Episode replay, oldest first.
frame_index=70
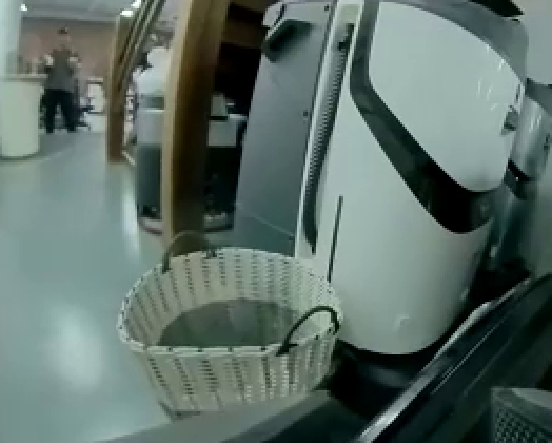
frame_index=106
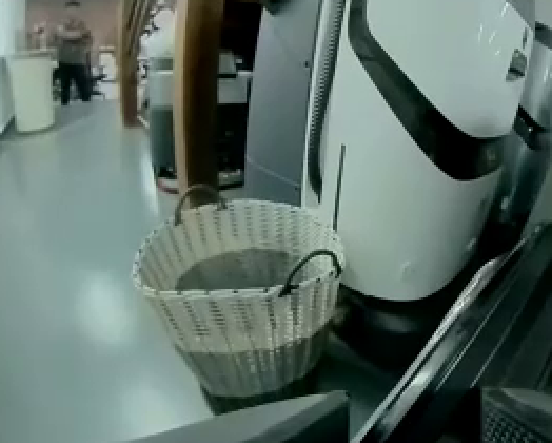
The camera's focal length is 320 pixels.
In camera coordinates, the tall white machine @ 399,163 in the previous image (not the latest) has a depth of five hundred eighty-one millimetres.
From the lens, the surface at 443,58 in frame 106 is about five hundred two millimetres away.
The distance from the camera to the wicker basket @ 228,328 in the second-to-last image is eight hundred twenty millimetres.
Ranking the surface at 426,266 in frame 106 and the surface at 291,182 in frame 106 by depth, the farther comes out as the surface at 291,182 in frame 106.
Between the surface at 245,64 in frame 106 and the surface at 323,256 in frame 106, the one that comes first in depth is the surface at 323,256 in frame 106.
